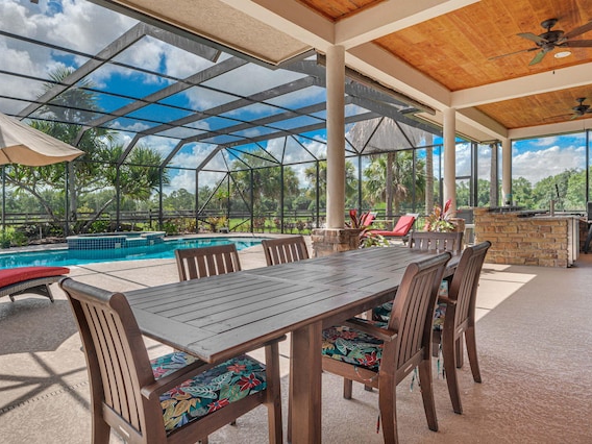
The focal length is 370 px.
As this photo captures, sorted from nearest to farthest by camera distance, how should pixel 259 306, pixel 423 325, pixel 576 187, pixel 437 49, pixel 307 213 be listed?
pixel 259 306
pixel 423 325
pixel 437 49
pixel 576 187
pixel 307 213

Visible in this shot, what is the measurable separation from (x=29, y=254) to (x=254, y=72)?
710 centimetres

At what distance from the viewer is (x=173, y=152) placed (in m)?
13.6

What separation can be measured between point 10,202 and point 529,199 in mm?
14786

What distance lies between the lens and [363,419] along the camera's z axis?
1.87m

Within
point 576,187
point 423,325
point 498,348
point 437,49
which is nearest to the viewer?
point 423,325

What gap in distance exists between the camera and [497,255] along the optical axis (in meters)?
6.93

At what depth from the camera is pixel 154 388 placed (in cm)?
107

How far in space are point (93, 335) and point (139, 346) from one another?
275mm

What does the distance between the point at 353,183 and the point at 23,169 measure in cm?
1029

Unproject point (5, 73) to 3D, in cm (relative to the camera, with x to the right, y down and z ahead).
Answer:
(-493, -252, 634)

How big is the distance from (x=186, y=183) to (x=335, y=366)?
14421 mm

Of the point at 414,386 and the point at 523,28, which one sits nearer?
the point at 414,386

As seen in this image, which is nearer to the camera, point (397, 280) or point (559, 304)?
point (397, 280)

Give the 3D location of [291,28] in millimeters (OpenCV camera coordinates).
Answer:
(-51, -2115, 4086)

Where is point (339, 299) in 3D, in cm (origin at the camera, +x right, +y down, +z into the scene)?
(18, 33, 159)

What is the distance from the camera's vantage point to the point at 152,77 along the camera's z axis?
7125 millimetres

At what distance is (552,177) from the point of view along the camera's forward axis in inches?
376

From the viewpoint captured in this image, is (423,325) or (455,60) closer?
(423,325)

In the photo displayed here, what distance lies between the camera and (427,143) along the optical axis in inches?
424

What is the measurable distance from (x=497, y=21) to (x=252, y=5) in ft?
9.64

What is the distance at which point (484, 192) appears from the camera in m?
10.1

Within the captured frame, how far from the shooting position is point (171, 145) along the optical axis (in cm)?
1338
